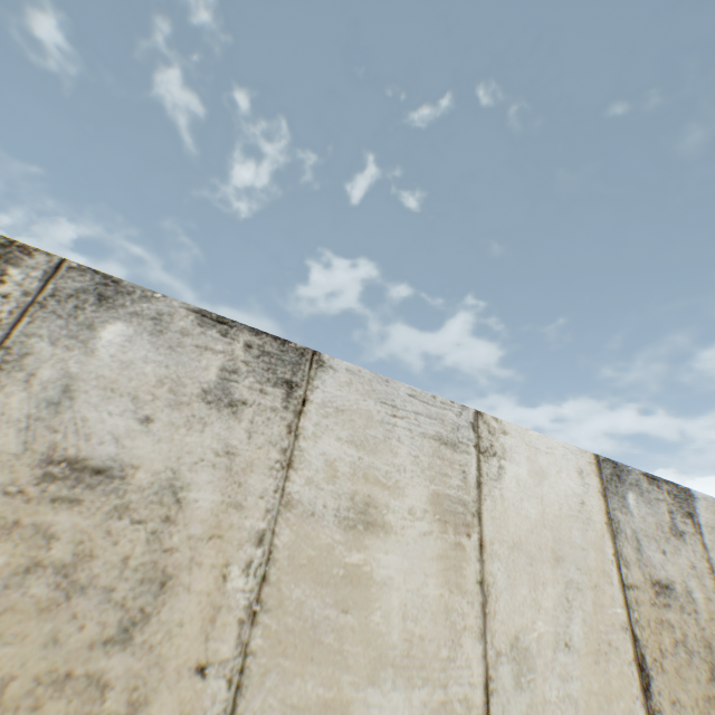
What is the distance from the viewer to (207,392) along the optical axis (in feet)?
5.52

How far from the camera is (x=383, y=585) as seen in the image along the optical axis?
67.1 inches

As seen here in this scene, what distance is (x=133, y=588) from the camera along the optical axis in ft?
4.26

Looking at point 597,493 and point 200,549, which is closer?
point 200,549

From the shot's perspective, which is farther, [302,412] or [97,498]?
[302,412]

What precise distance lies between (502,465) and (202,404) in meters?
1.87

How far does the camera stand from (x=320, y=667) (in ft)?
4.79

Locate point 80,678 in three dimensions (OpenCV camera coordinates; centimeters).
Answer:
(-89, 104, 116)

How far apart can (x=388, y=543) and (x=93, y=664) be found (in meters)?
1.20

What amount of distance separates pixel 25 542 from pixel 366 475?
4.46ft

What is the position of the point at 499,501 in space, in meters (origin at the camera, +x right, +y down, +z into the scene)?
(0.89, 0.89, 2.22)

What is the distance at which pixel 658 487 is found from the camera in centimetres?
307

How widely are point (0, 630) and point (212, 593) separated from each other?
62 centimetres

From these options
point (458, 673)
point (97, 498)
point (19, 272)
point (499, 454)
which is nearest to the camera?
point (97, 498)

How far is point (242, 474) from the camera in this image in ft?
5.30

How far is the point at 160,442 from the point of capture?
152 centimetres

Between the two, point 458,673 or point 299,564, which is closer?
point 299,564

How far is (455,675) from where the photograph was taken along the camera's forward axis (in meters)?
1.69

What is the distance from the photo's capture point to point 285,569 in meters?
1.54

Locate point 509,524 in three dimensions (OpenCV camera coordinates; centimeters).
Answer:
(93, 102, 219)

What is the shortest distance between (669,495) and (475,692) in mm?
2593

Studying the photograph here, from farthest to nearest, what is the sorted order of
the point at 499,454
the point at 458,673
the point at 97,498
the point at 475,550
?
the point at 499,454
the point at 475,550
the point at 458,673
the point at 97,498

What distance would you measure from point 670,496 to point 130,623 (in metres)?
3.98
